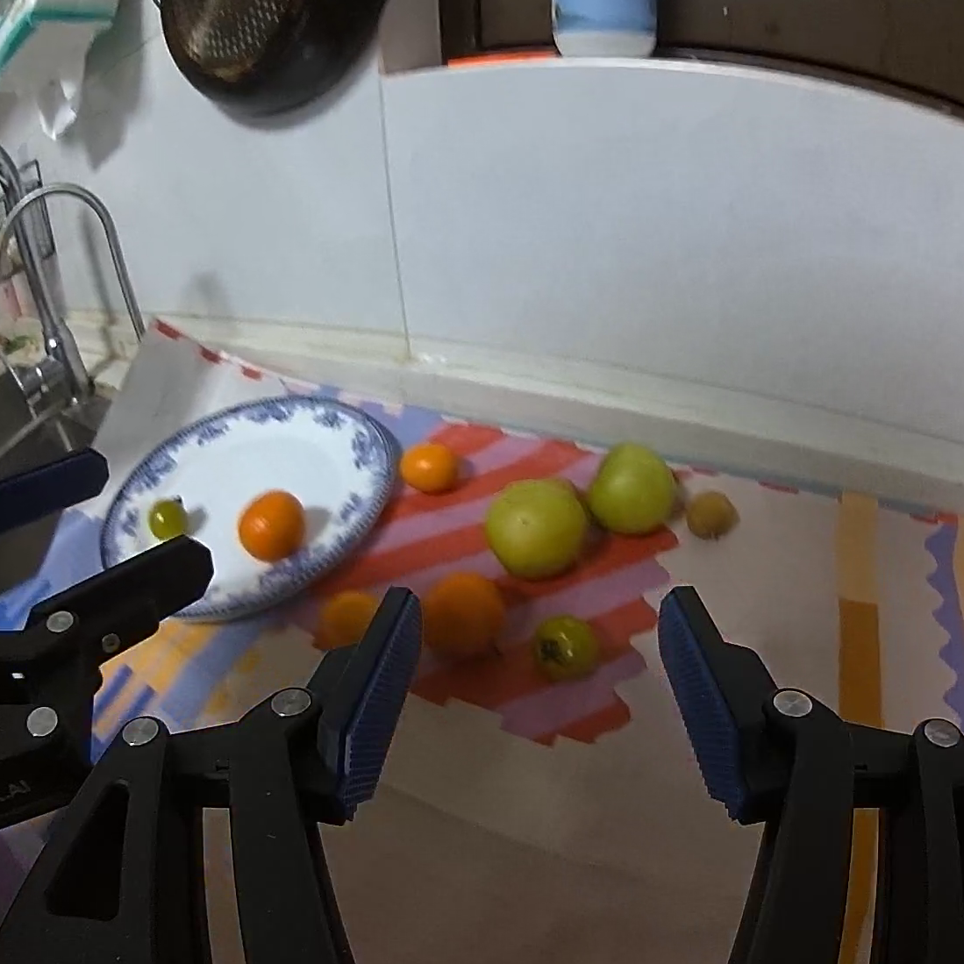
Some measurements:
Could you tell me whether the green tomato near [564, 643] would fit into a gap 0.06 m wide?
Yes.

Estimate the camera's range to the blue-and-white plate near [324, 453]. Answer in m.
About 0.362 m.

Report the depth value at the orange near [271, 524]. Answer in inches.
About 10.5 in.

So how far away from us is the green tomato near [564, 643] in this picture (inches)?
About 8.6 in.

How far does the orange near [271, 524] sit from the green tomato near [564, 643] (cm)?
About 16.9 cm.

